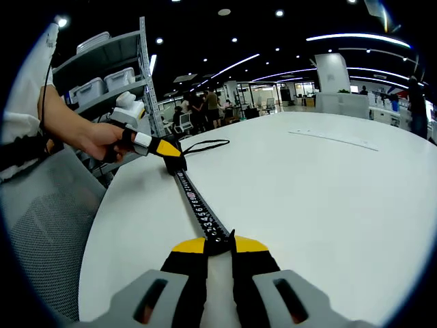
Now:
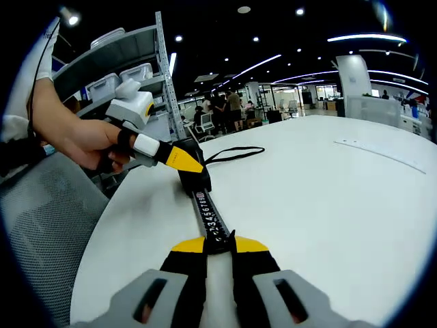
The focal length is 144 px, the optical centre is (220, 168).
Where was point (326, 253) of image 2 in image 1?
[256, 194]
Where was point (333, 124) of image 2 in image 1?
[297, 119]
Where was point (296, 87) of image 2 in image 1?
[275, 84]
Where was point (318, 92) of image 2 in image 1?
[297, 89]
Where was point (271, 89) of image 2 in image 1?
[249, 88]
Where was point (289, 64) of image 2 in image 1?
[267, 63]
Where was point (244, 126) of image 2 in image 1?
[222, 124]
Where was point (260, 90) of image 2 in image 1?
[238, 89]
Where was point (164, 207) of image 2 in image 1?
[155, 183]
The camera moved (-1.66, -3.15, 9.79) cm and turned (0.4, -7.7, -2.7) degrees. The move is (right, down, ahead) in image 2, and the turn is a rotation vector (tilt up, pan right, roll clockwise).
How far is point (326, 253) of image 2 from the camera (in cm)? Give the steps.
Match in image 1: (256, 194)
Lens distortion: too large to triangulate
Estimated depth ≈ 8.0 cm
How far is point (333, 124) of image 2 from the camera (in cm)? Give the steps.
Match in image 1: (297, 119)
Lens distortion: too large to triangulate
Estimated depth ≈ 47.0 cm
